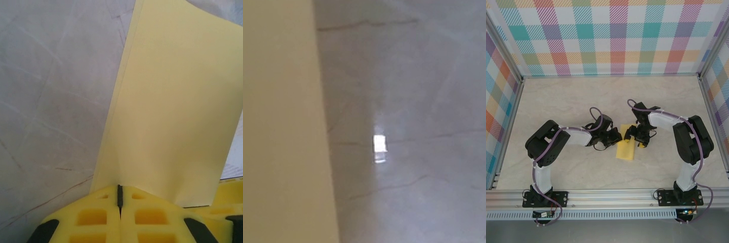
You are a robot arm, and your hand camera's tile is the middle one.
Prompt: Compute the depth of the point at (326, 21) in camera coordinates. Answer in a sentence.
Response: Seen from the camera, the point at (326, 21) lies at a depth of 63 millimetres.

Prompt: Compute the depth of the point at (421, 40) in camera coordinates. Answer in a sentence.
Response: Seen from the camera, the point at (421, 40) lies at a depth of 62 millimetres.

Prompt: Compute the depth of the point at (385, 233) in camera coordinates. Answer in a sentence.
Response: Seen from the camera, the point at (385, 233) lies at a depth of 80 millimetres.

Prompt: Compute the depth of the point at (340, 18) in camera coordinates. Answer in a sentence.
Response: Seen from the camera, the point at (340, 18) lies at a depth of 62 millimetres.

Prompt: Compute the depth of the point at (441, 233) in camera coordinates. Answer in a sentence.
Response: Seen from the camera, the point at (441, 233) lies at a depth of 78 millimetres.

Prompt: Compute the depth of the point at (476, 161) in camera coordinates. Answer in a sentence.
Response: Seen from the camera, the point at (476, 161) lies at a depth of 70 millimetres.

